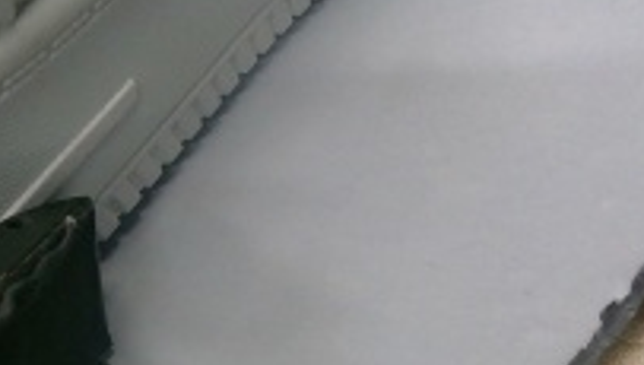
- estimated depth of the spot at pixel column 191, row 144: 11.8 centimetres
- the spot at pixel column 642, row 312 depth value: 10.2 centimetres
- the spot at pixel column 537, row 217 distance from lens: 9.6 centimetres
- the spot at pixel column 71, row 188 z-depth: 8.9 centimetres
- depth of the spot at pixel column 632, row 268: 8.7 centimetres
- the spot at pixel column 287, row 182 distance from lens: 10.7 centimetres
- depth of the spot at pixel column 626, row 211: 9.3 centimetres
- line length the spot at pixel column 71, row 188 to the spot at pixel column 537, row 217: 6.3 centimetres
